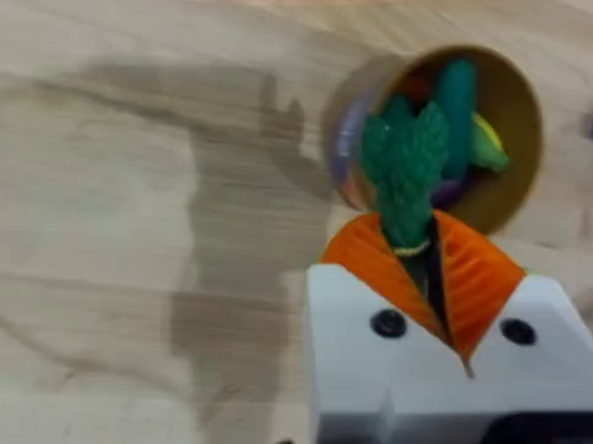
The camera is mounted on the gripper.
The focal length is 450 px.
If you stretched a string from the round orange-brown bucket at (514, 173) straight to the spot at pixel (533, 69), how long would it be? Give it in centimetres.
Straight line: 15.9cm.
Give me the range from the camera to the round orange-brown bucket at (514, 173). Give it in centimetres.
32.7cm, roughly.
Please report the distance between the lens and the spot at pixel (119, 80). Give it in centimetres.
Roughly 29.9cm.
